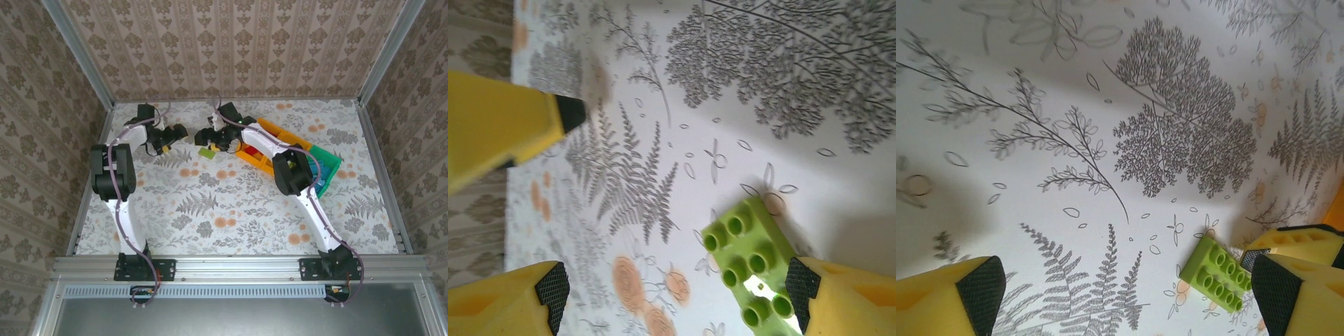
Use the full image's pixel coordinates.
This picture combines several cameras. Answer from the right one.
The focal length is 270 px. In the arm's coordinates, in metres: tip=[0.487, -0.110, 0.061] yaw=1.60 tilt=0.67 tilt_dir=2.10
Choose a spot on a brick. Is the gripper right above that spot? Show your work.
Brick: at (1217, 273)
Going straight down, the gripper lands at: (1076, 231)
Error right in the picture ≈ 0.095 m
Error up in the picture ≈ -0.050 m
Picture right, in the arm's axes = (cos(yaw), sin(yaw)) = (cos(1.60), sin(1.60)) = (-0.029, 1.000)
Picture up, in the arm's axes = (-sin(yaw), cos(yaw)) = (-1.000, -0.029)
Move = error right × picture right + error up × picture up = 0.095 × (-0.029, 1.000) + (-0.050) × (-1.000, -0.029) = (0.047, 0.096) m
Goal = tip + move = (0.487, -0.110) + (0.047, 0.096) = (0.534, -0.014) m
Length of the move = √(0.047² + 0.096²) = 0.107 m
Lined up (within 0.02 m)? 0.107 ≥ 0.02, so no
